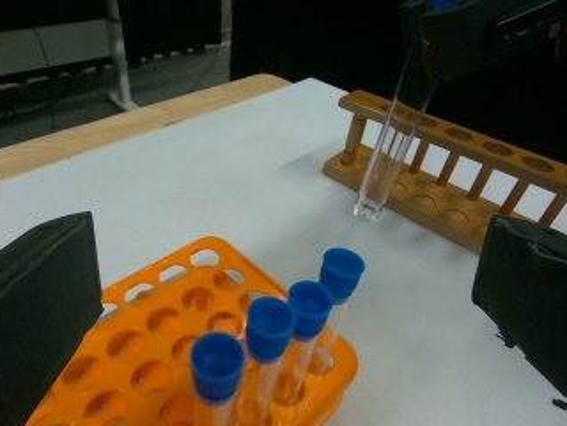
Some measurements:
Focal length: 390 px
closest to cam between the capped tubes at (268, 323) and point (167, 187)?
Answer: The capped tubes at (268, 323)
Estimate, in the real 3D scene, the distance from point (534, 157) to the capped tubes at (268, 323).
Answer: 287 mm
Guess how far point (566, 272) is from the lens.
Answer: 69 mm
Give the 3D distance separating point (420, 48) and point (167, 187).
Answer: 272 mm
Estimate how far from the lens point (539, 293) is.
Answer: 74 mm
How far does the camera sit from point (534, 157)?
Answer: 315 mm
Farther one, point (163, 391) or point (16, 89)?
Answer: Point (16, 89)
